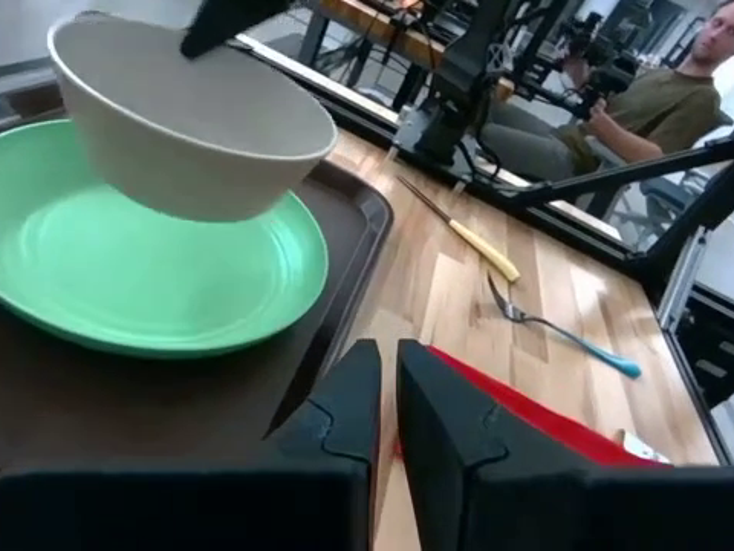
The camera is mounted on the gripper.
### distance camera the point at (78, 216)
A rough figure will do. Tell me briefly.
Roughly 356 mm.

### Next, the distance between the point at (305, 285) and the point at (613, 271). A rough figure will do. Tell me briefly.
Close to 558 mm.

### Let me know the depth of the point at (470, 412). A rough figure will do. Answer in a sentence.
The camera is 73 mm from the point at (470, 412).

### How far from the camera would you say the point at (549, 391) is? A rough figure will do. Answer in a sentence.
It's roughly 454 mm from the lens.

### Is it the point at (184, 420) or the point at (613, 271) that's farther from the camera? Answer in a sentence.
The point at (613, 271) is the more distant one.

